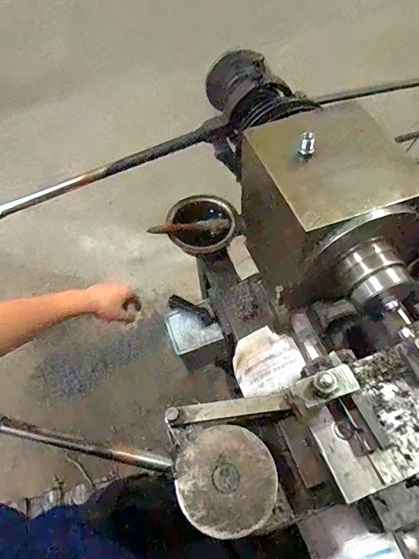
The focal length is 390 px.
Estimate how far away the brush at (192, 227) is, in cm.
71.0
